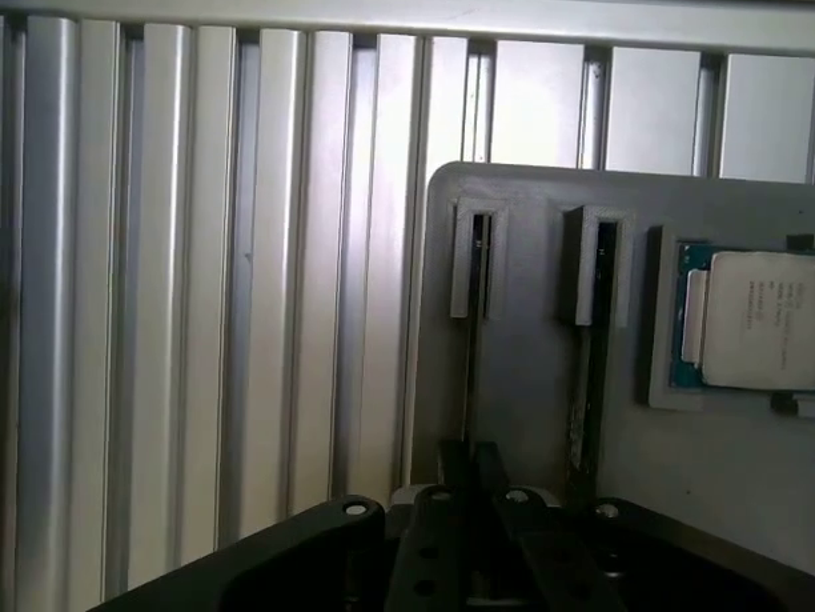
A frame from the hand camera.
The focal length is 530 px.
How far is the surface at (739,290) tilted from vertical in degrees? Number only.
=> 90
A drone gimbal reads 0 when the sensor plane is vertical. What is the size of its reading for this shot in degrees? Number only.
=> 86
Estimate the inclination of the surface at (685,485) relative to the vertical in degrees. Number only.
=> 89
